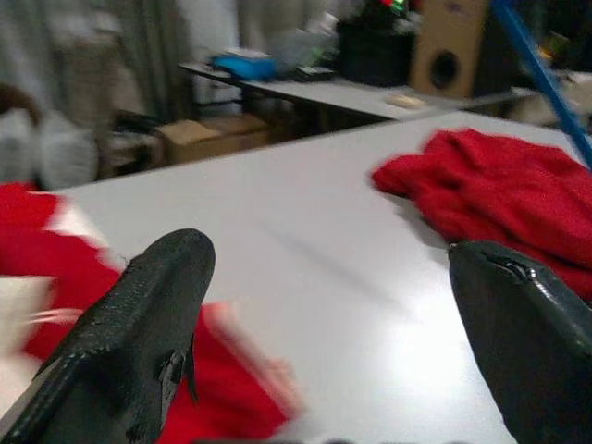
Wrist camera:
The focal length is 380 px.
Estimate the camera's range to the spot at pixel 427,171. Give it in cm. 47.6
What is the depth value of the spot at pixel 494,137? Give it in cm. 50.7
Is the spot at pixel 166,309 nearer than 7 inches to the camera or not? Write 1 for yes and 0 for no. 1
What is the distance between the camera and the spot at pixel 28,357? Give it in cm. 19.9
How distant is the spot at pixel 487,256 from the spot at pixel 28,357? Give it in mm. 231
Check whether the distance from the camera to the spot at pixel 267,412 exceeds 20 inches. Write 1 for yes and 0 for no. 0
